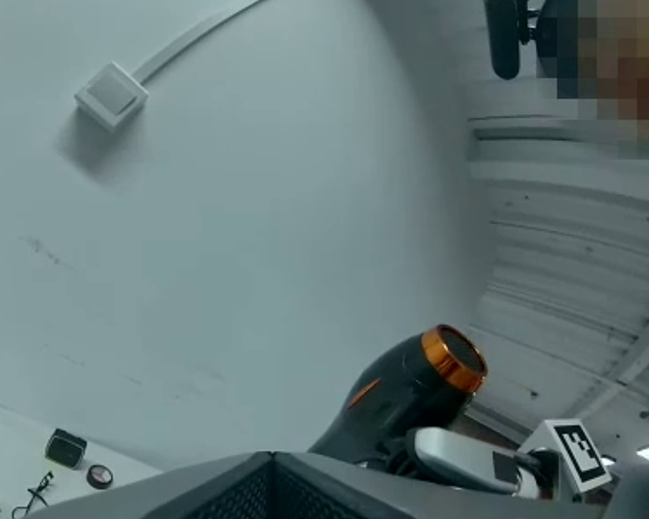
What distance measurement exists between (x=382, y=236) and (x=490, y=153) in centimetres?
91.1

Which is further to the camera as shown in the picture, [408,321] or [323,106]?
[408,321]

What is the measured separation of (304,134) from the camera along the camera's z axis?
0.621 m

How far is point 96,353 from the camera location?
13.73 inches

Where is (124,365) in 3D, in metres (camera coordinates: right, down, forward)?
(-0.388, 0.192, 0.386)

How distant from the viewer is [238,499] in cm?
6.0

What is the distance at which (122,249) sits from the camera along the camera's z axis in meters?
0.381

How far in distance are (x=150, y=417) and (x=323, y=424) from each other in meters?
0.624

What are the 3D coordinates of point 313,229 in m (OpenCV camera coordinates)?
(-0.028, -0.075, 0.673)

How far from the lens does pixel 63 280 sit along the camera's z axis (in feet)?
1.020

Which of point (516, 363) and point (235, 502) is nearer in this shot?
point (235, 502)

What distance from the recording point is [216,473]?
66 millimetres

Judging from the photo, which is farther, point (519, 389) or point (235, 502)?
point (519, 389)

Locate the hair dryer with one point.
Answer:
[412,393]

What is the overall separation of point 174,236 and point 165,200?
0.069m

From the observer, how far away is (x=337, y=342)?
31.44 inches

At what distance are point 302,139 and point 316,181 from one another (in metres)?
0.104

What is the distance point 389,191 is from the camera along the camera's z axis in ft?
2.853
